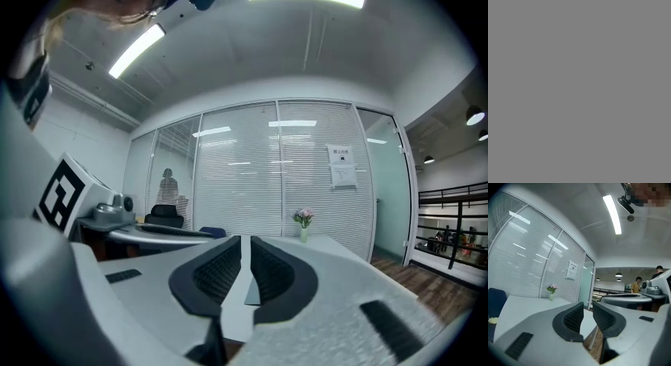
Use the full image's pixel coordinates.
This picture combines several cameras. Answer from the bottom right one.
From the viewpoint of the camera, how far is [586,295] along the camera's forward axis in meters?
2.192

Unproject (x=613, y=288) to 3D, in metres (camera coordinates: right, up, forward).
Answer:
(2.772, -1.175, 3.772)

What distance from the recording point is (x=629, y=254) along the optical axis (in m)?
1.745

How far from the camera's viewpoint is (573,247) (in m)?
1.507

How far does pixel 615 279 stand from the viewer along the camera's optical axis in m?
3.825

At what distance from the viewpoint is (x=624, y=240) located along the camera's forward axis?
196.6 cm

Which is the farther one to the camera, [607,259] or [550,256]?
[607,259]

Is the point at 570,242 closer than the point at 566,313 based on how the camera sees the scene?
No

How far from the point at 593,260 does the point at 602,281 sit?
2.545m

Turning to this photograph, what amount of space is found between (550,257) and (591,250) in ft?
6.244

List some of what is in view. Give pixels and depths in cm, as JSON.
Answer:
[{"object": "small flower vase", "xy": [551, 290], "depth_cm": 91.5}]

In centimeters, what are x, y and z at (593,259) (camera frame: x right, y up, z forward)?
(64.6, 74.9, 244.3)

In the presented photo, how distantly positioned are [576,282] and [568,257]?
767 millimetres

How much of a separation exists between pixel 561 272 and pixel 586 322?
1102 millimetres

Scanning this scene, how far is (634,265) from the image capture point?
1.502 m

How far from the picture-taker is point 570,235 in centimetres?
134.3

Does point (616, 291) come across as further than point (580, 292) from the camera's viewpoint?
Yes

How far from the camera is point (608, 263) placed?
7.633ft
